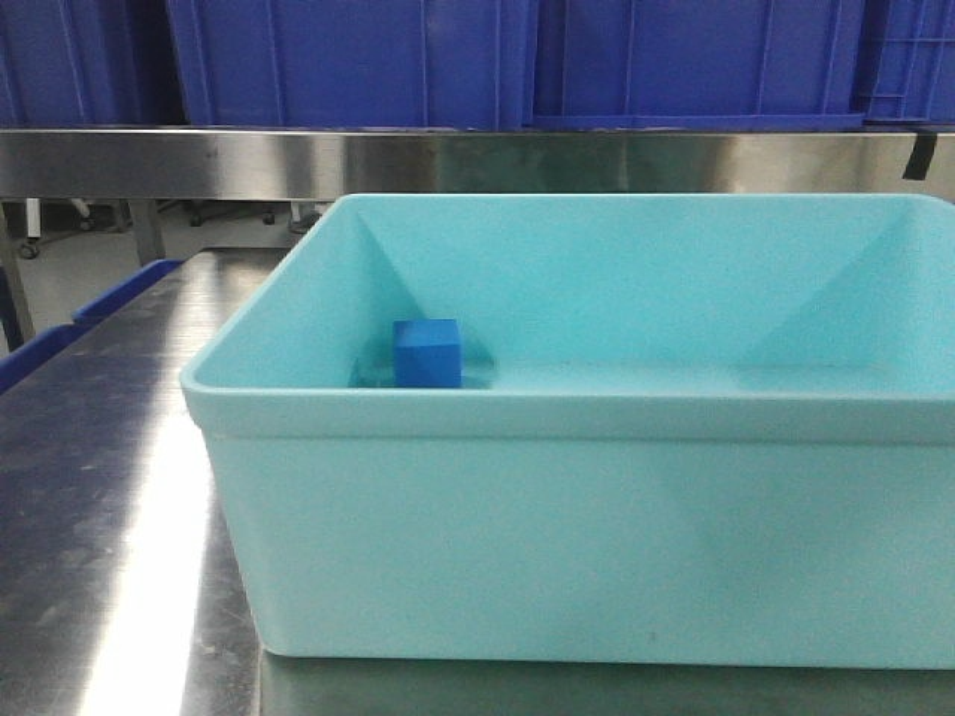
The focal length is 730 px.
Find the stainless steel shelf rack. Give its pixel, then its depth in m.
(199, 166), 0.634 m
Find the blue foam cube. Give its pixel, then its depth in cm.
(429, 352), 37.6 cm
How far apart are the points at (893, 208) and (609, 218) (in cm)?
15.5
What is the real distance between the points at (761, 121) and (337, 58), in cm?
44.0
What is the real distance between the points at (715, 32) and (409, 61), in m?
0.32
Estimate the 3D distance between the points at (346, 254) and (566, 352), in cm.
13.9
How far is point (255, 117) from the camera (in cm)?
70.0
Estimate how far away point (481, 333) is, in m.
0.43
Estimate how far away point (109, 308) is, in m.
1.27
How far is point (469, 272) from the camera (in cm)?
41.9
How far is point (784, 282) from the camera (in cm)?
41.6
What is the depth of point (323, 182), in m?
0.64
